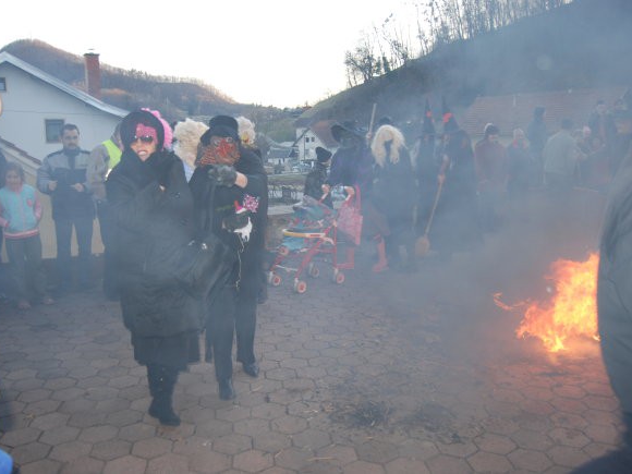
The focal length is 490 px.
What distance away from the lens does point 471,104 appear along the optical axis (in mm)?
35273

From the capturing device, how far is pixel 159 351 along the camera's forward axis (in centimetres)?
338

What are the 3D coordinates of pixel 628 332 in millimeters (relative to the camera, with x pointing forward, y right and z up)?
(2283, 1449, -445)

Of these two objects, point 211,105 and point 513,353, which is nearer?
point 513,353

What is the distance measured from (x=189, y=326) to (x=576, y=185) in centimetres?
1029

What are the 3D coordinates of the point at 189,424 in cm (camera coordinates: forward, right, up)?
(363, -95, -141)

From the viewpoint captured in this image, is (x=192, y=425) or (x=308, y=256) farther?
(x=308, y=256)

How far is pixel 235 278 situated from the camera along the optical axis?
392 cm

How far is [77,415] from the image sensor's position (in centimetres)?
374

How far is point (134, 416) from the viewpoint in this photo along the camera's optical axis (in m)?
3.73

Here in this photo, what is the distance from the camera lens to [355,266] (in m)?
8.53

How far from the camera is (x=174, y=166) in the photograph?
3.43 metres

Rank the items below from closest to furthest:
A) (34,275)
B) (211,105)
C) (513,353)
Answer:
(513,353) → (34,275) → (211,105)

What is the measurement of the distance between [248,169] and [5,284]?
4604mm

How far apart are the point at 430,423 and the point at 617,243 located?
6.48ft

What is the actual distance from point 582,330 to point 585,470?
8.13 ft

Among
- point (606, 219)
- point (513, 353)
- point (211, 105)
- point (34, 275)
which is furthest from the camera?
point (211, 105)

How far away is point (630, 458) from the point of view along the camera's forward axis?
125 inches

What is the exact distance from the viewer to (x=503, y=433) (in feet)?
11.4

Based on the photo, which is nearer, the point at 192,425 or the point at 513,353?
the point at 192,425

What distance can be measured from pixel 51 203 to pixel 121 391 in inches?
152

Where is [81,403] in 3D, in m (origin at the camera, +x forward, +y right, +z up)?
(3.92, -1.91, -1.36)

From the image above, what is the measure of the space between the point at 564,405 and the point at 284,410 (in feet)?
7.22
